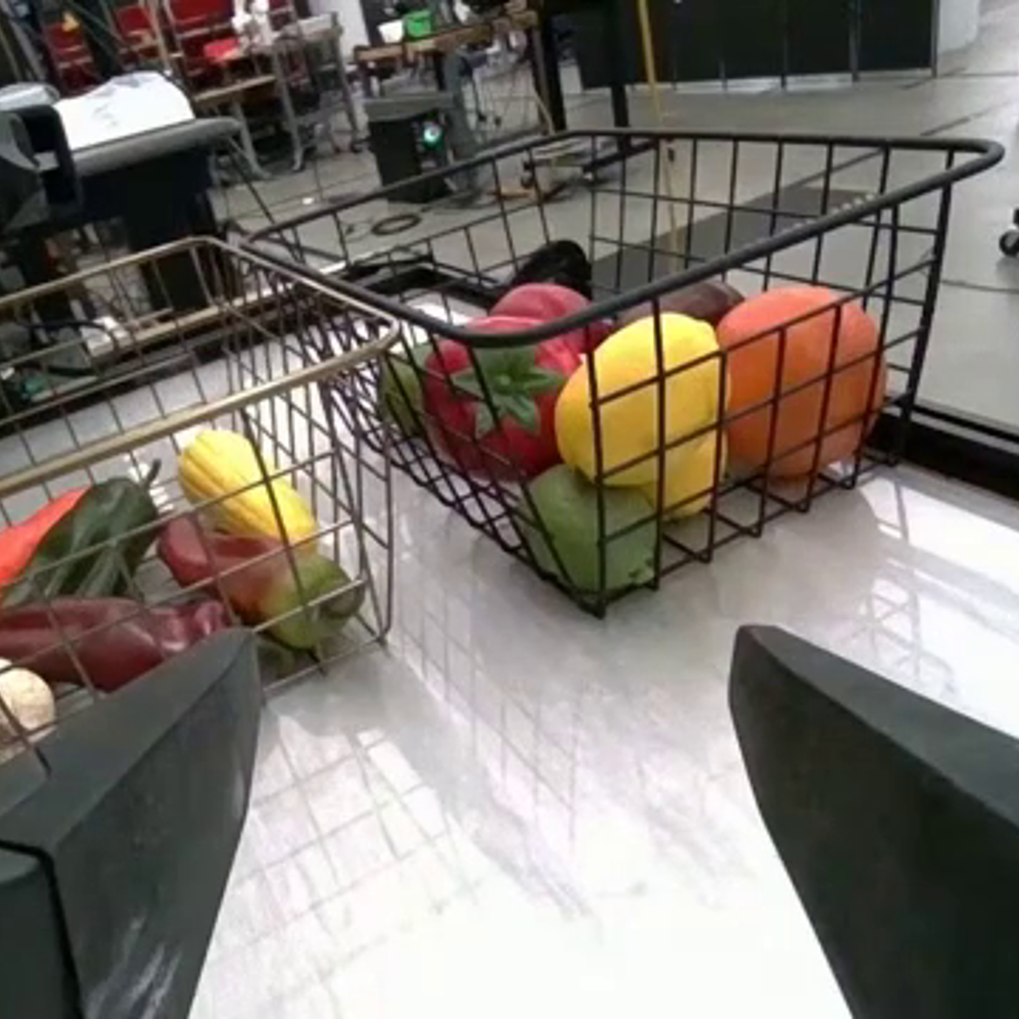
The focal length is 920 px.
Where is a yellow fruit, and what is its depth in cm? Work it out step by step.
Location: (621, 358)
Edge pixels: (564, 455), (717, 347)
Size in pixels = √((717 − 564)² + (455 − 347)²) = 187 px
Actual size ≈ 6.6 cm
Depth = focal length × actual size / size in pixels = 920 × 6.6 / 187 = 32.5 cm
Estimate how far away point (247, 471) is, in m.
0.44
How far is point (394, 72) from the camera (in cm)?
473.7
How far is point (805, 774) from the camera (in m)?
0.09
